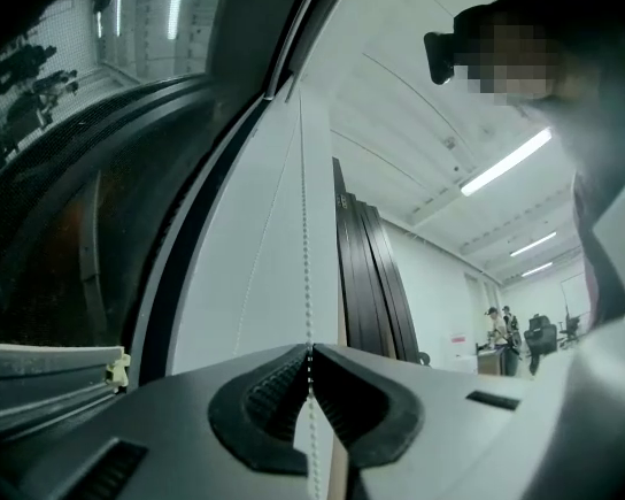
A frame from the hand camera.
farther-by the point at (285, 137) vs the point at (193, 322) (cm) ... 28
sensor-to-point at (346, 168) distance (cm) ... 182
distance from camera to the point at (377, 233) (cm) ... 75
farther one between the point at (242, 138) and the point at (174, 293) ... point at (242, 138)
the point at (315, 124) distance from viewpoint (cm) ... 61
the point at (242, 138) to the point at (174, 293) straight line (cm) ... 36
